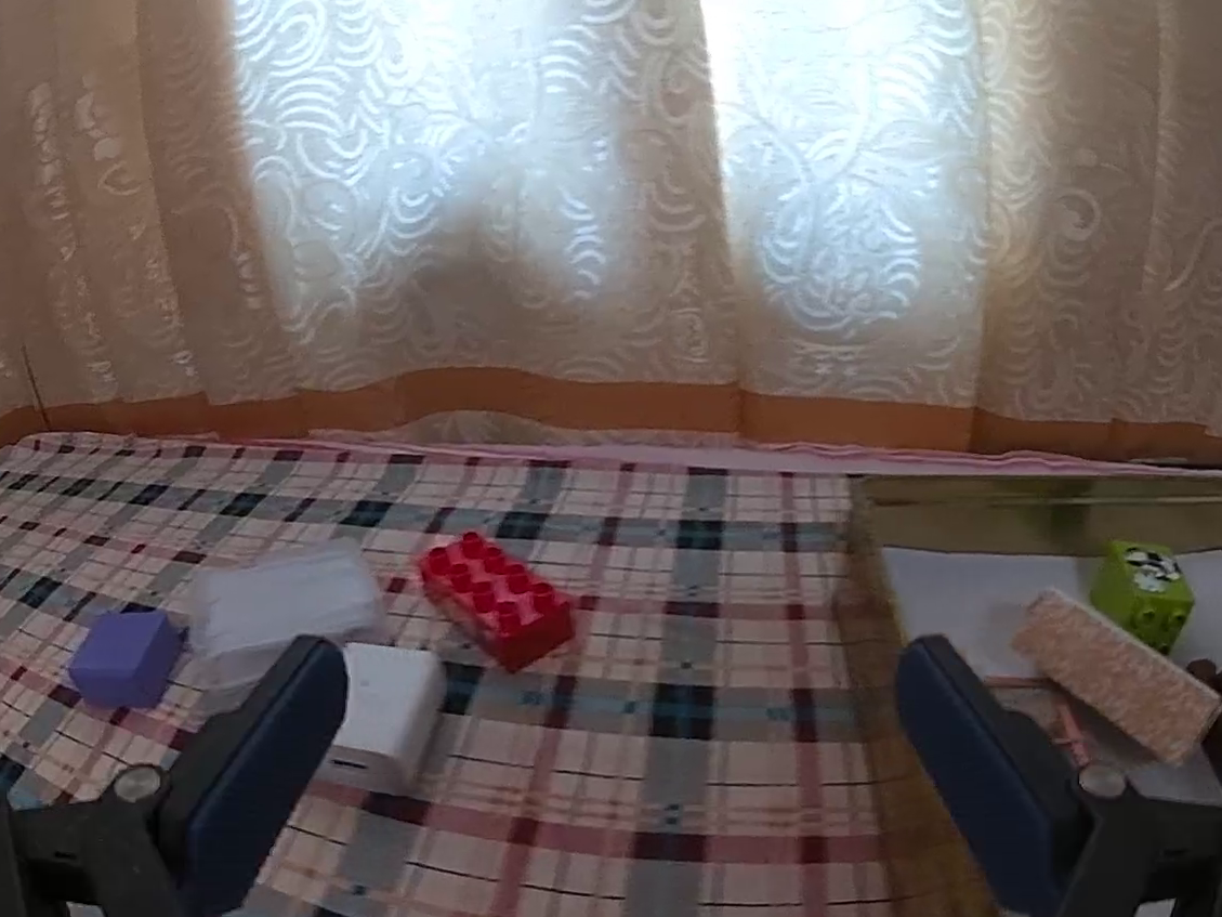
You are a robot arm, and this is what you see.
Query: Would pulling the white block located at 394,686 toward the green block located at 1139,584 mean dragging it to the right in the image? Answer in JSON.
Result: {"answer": "yes"}
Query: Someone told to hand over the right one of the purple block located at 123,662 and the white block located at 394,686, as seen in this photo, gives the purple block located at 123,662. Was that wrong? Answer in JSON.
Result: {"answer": "yes"}
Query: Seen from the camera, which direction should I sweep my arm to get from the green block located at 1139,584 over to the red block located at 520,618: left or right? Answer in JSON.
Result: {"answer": "left"}
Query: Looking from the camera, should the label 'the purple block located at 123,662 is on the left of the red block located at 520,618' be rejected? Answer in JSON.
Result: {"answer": "no"}
